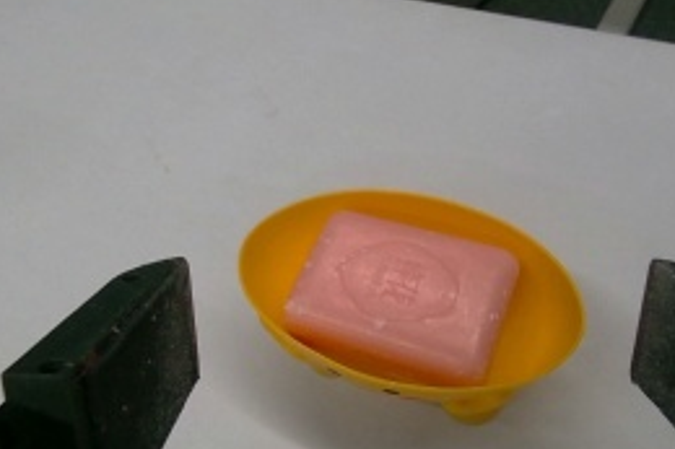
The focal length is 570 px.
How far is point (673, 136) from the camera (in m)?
0.282
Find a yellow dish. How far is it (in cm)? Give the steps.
Position in the image: (546, 315)
Opposite edges: (247, 239), (571, 351)
Size in pixels = √((571 − 247)² + (351 − 239)²) = 343 px
Actual size ≈ 12.5 cm
Depth = focal length × actual size / size in pixels = 570 × 12.5 / 343 = 20.8 cm
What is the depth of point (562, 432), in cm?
21.9
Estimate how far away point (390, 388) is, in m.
0.182
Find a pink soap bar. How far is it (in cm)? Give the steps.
Position in the image: (398, 302)
Opposite edges: (302, 275), (497, 327)
Size in pixels = √((497 − 302)² + (327 − 275)²) = 202 px
Actual size ≈ 7.2 cm
Depth = focal length × actual size / size in pixels = 570 × 7.2 / 202 = 20.3 cm
